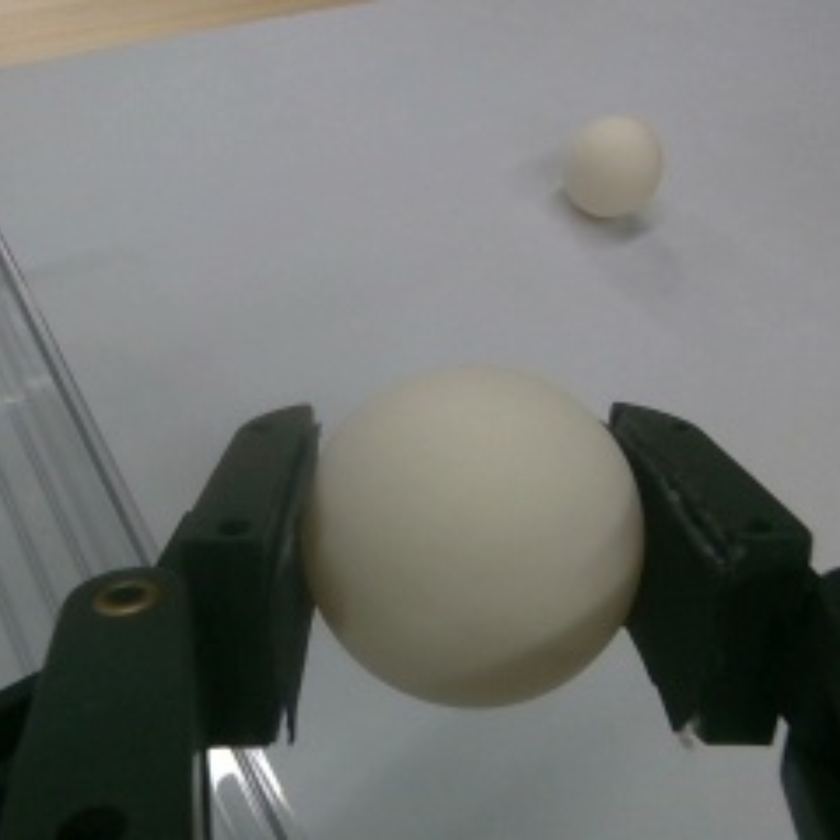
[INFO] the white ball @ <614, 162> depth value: 292mm.
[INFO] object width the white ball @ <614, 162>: 37mm.
